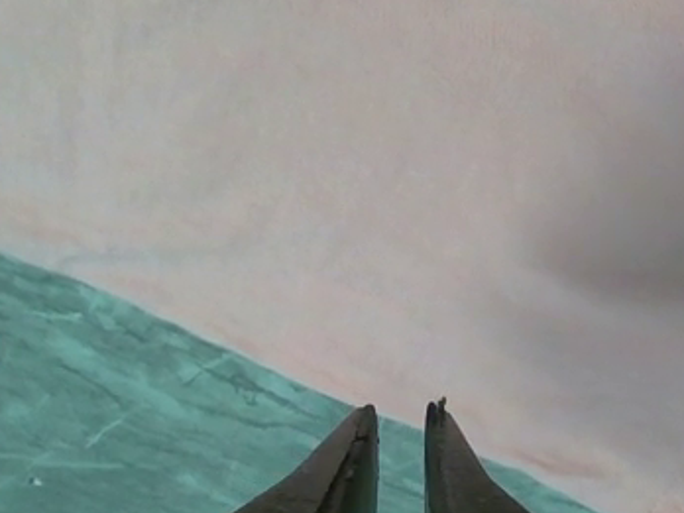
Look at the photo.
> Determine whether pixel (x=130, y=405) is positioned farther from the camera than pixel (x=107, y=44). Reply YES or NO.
YES
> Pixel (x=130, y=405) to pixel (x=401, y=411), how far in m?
0.099 metres
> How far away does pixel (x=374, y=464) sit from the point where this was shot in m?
0.141 metres
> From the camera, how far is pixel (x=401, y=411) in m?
0.226 metres
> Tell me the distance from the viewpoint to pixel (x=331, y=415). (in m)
0.238 metres
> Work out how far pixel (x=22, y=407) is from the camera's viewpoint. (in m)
0.290 metres
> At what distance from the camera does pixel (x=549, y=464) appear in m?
0.221 metres
